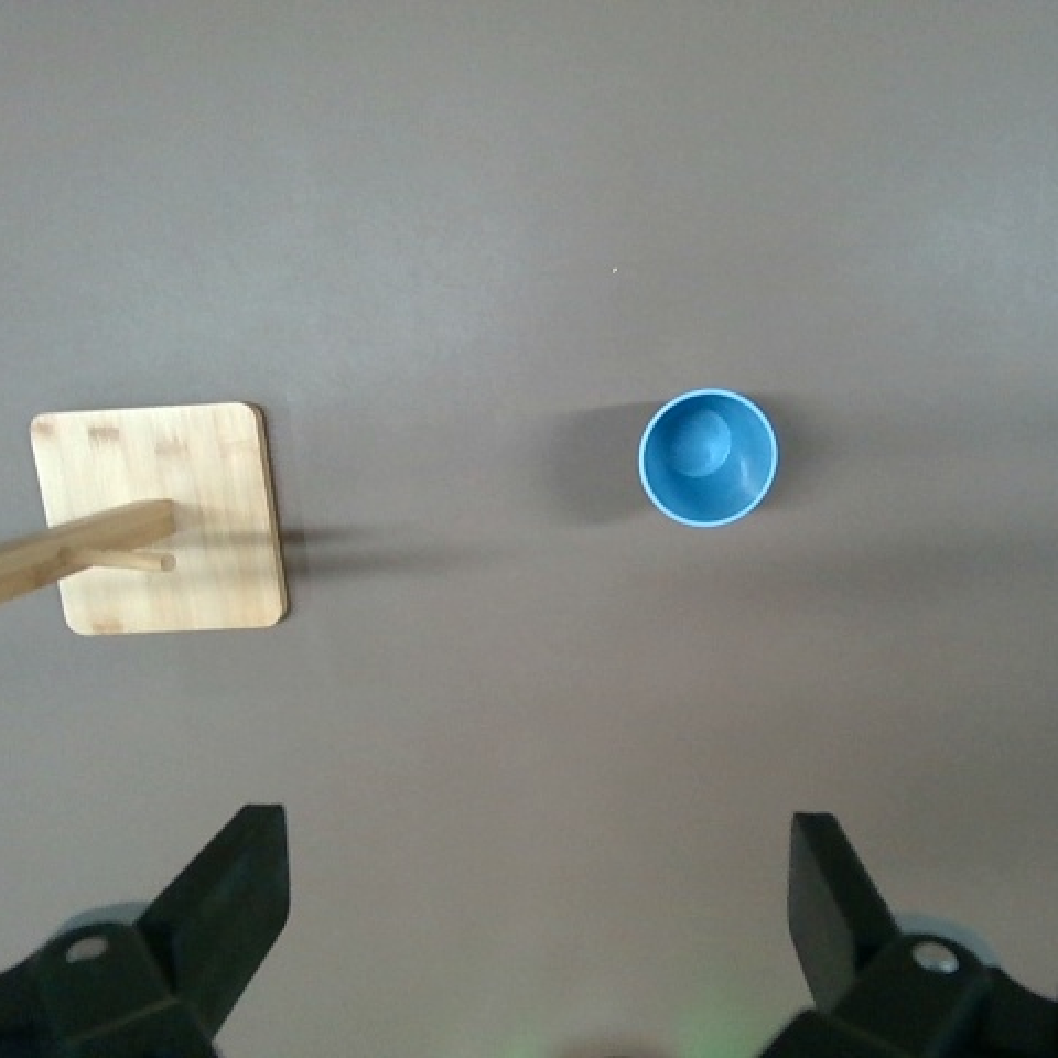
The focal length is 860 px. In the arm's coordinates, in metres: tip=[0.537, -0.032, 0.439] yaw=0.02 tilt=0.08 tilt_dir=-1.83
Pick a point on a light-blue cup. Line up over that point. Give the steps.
Light-blue cup: at (710, 441)
Where the gripper would land: (592, 522)
Error right in the picture: about 0.082 m
Error up in the picture: about 0.055 m
Picture right, in the arm's axes = (cos(yaw), sin(yaw)) = (cos(0.02), sin(0.02)) = (1.000, 0.020)
Picture up, in the arm's axes = (-sin(yaw), cos(yaw)) = (-0.020, 1.000)
Move = error right * picture right + error up * picture up = 0.082 * (1.000, 0.020) + 0.055 * (-0.020, 1.000) = (0.081, 0.057) m
Target = tip + move = (0.537, -0.032) + (0.081, 0.057) = (0.618, 0.025) m
Distance to move = sqrt(0.081^2 + 0.057^2) = 0.099 m
Lined up to begin with (within 0.02 m)? 0.099 >= 0.02, so no
